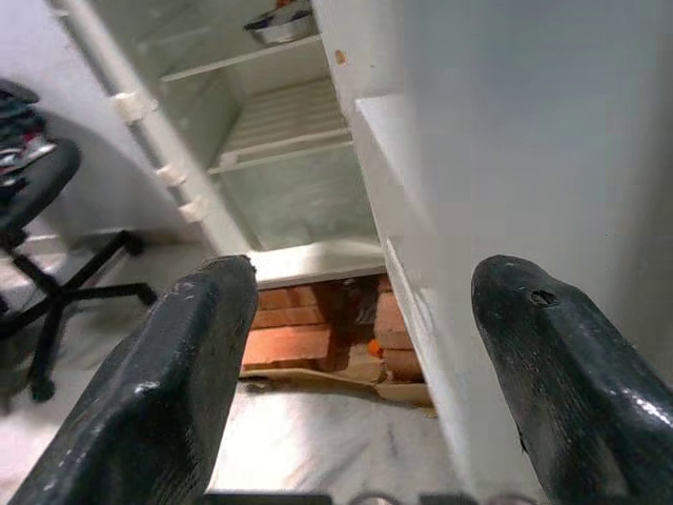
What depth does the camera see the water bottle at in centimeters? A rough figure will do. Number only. no water bottle in view
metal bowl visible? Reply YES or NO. YES
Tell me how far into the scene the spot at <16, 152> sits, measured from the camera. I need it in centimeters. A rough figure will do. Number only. 105
